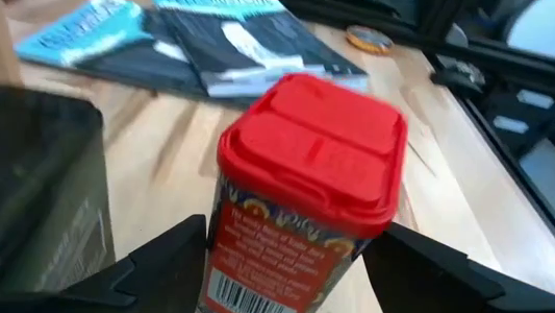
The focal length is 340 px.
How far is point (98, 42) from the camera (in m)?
0.287
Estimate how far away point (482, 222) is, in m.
0.221
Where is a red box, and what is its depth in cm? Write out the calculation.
Pixel: (302, 203)
Edge pixels: (217, 186), (368, 242)
Size in the image = sqrt((368 - 217)**2 + (242 - 186)**2) = 161 px
Real size ~ 3.8 cm
Distance from the camera = focal length * real size / size in the image = 340 * 3.8 / 161 = 8.0 cm
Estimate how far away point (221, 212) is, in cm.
8.8
